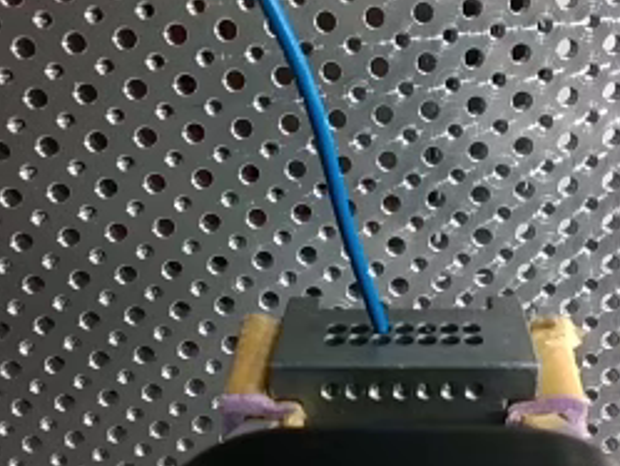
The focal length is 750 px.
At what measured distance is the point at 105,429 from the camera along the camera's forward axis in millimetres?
372

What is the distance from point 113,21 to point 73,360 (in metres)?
0.154

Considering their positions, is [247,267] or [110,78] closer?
[110,78]

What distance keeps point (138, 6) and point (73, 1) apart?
0.080 feet

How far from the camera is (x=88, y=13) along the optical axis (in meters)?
0.311

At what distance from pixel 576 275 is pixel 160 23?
21.3 cm

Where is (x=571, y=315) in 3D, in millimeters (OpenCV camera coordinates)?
(125, 39, 348)

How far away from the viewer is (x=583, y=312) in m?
0.347

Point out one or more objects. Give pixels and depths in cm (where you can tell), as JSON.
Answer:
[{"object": "cable", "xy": [310, 103]}, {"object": "black connector", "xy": [402, 352], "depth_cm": 12.0}]

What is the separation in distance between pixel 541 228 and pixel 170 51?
178 mm

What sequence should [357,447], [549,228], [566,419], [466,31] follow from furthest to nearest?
1. [549,228]
2. [466,31]
3. [566,419]
4. [357,447]

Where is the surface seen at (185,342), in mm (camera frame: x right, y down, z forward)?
(-57, 51, 359)

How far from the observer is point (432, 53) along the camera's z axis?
1.017 feet

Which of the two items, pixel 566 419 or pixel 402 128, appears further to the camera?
pixel 402 128

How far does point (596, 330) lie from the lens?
1.147 ft

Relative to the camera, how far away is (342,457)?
3.07 inches

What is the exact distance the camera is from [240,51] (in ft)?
1.024

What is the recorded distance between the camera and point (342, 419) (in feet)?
0.399
